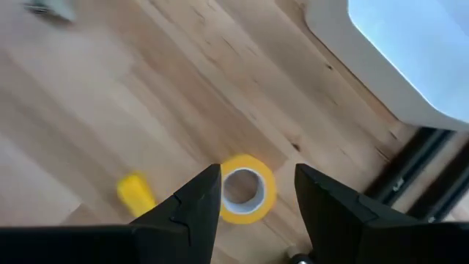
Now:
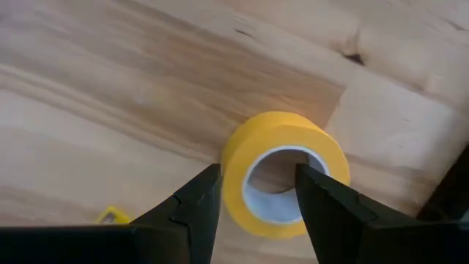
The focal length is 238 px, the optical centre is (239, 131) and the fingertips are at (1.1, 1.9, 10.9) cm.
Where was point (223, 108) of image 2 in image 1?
[227, 144]
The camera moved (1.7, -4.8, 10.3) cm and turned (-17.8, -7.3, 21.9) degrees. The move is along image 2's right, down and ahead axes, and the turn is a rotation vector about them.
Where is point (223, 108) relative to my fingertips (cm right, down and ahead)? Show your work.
Same point in image 1: (227, 144)
Lens distortion: small
Without the rotation = (227, 144) rotated by (17.8, 7.3, -21.9) degrees = (248, 68)
Parallax in y = 68 - 108 = -40 px
Pixels from centre = 68 - 131 = -63 px
Depth = (focal length * move down - pixels from centre * move ahead) / parallax = (238 * (-4.8) - (-63) * 10.3) / (-40) = (-1142.4 - (-648.9)) / (-40) = -493.5 / (-40) = 12.3 cm
Right of the camera = (x - centre x) * depth / focal length = (223 - 239) * 12.3 / 238 = -0.8 cm
Down from the camera = (y - centre y) * depth / focal length = (108 - 131) * 12.3 / 238 = -1.2 cm
From the fingertips = (right, down, depth) - fingertips = (-0.8, -1.2, 12.3) - (1.1, 1.9, 10.9) = (-1.9, -3.1, 1.4) cm
Between the fingers? no
